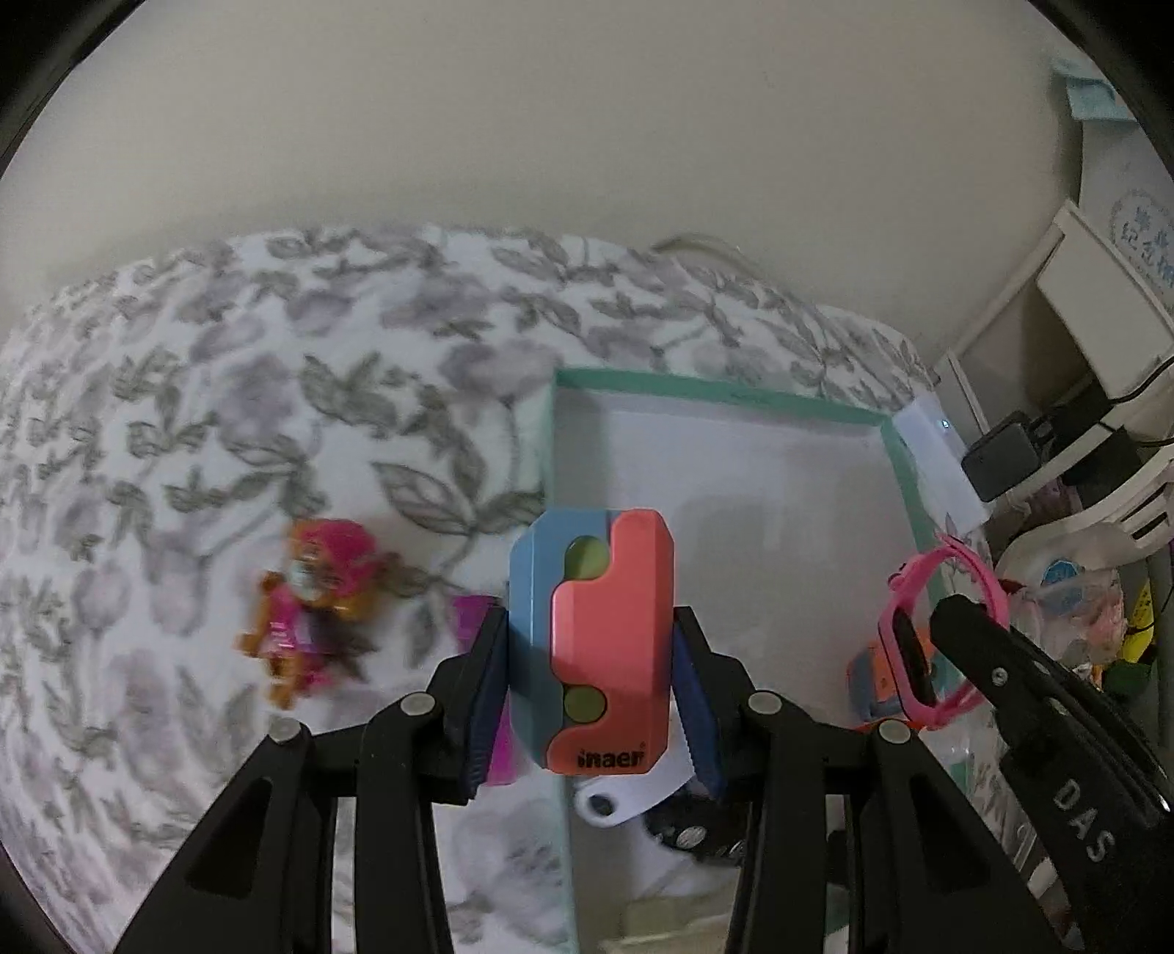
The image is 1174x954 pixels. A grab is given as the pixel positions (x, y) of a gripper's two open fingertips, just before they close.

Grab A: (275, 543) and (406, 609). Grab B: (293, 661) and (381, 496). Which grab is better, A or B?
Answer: A

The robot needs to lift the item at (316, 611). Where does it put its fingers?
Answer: [[257, 591], [362, 658]]

